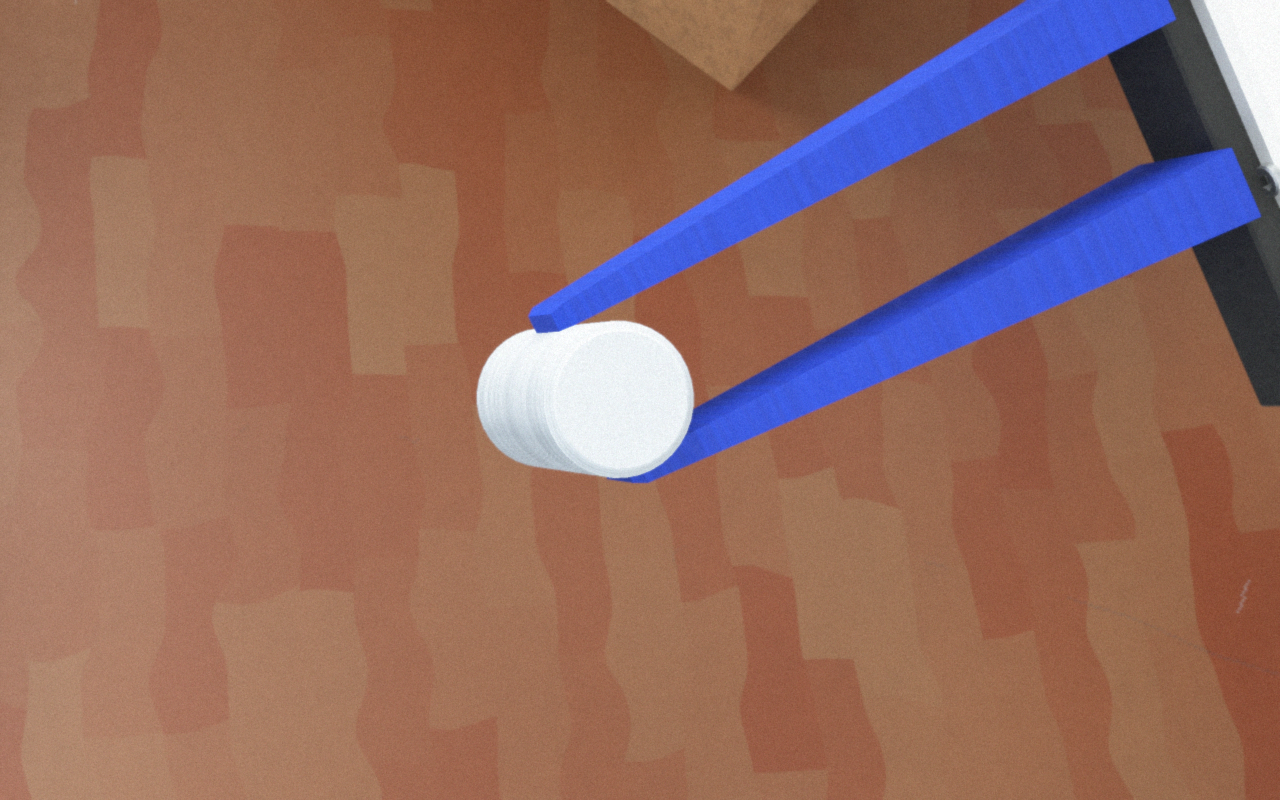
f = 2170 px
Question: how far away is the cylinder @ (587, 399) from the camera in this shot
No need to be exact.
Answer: approximately 270 mm

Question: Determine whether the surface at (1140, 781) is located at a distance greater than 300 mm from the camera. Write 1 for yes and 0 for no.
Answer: 1

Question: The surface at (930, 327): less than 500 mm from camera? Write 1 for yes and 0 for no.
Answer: 1

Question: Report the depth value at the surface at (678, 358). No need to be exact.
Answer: approximately 274 mm

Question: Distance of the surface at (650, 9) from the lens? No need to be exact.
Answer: approximately 521 mm

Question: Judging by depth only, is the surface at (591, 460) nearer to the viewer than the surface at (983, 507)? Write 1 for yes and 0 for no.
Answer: 1

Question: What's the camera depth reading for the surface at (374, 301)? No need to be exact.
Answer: approximately 483 mm

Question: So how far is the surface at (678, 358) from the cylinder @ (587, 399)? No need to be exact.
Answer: approximately 13 mm

